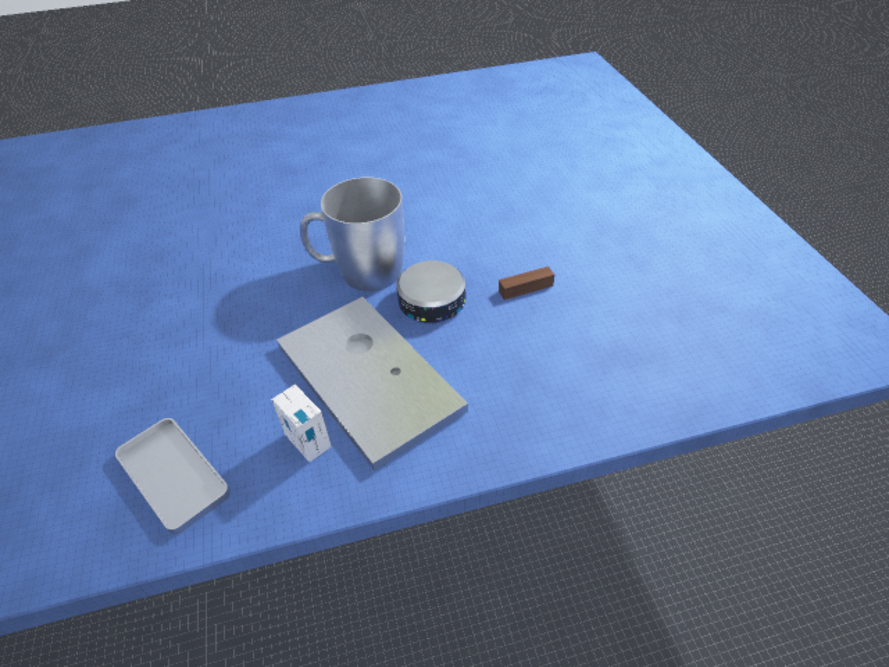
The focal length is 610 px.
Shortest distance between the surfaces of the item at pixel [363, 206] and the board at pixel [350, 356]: 22 mm
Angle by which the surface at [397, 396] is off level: 0 deg
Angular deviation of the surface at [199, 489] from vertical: 90 deg
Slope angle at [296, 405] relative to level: 0 deg
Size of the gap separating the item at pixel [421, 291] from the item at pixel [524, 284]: 44 mm
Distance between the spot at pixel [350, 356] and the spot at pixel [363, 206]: 218 mm
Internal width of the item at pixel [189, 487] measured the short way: 60 mm
